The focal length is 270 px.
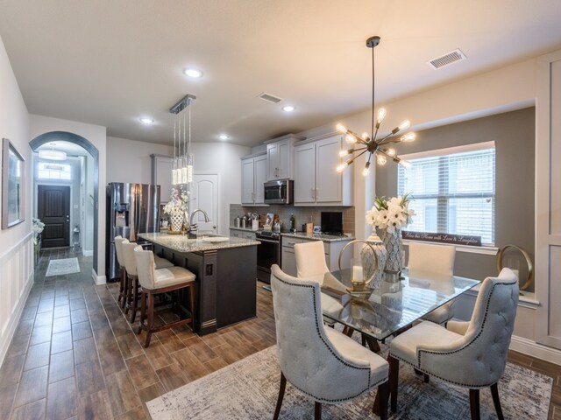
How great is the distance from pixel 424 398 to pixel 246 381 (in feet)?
4.33

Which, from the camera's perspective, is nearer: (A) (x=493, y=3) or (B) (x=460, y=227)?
(A) (x=493, y=3)

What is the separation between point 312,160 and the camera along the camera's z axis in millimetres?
4453

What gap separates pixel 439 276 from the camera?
98.0 inches

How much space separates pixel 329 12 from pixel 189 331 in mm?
3255

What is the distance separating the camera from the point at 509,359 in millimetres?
2490

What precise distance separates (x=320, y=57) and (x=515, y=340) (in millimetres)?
3373

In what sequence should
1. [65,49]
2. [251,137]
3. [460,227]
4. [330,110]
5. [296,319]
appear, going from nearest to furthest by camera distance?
[296,319] → [65,49] → [460,227] → [330,110] → [251,137]

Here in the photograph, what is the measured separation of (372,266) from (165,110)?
361 cm

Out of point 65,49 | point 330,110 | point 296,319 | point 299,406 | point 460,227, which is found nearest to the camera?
point 296,319

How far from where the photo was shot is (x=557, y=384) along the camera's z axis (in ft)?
6.91

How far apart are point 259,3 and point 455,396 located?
3.15m

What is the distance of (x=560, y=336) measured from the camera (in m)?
2.40

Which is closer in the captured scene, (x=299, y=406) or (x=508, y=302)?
(x=508, y=302)

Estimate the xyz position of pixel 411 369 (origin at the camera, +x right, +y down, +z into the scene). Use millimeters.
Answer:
(1122, 1369, 2285)

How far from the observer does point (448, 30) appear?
2.13 metres

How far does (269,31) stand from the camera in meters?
2.16

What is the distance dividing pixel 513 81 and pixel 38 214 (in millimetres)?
11252

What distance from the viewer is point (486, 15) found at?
1.97 meters

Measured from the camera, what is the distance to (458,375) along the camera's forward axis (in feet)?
4.89

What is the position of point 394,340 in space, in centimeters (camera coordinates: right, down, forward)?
(76, 87, 177)

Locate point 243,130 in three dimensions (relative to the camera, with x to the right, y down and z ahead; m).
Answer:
(-0.70, -1.49, 5.02)

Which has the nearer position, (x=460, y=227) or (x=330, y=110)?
(x=460, y=227)
